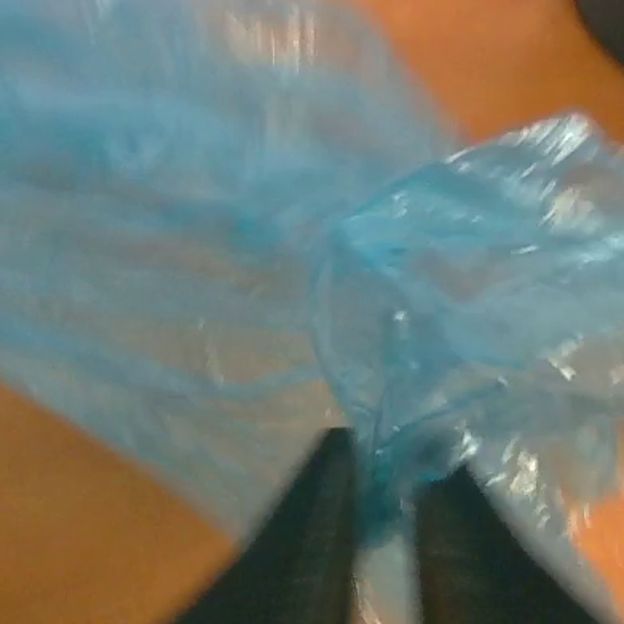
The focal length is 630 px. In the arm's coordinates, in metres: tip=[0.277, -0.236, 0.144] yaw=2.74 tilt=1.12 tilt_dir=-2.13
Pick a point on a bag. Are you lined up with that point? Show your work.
Bag: pixel (171, 192)
Spot straight below the gripper: (259, 600)
Offset right in the picture ~ -0.059 m
Offset up in the picture ~ 0.153 m
Picture right, in the arm's axes = (cos(yaw), sin(yaw)) = (cos(2.74), sin(2.74)) = (-0.920, 0.391)
Picture up, in the arm's axes = (-sin(yaw), cos(yaw)) = (-0.391, -0.920)
Move = offset right * picture right + offset up * picture up = -0.059 * (-0.920, 0.391) + 0.153 * (-0.391, -0.920) = (-0.006, -0.164) m
Target = tip + move = (0.277, -0.236) + (-0.006, -0.164) = (0.271, -0.400) m
Length of the move = sqrt((-0.006)**2 + (-0.164)**2) = 0.164 m
Lined up (within 0.02 m)? 0.164 >= 0.02, so no
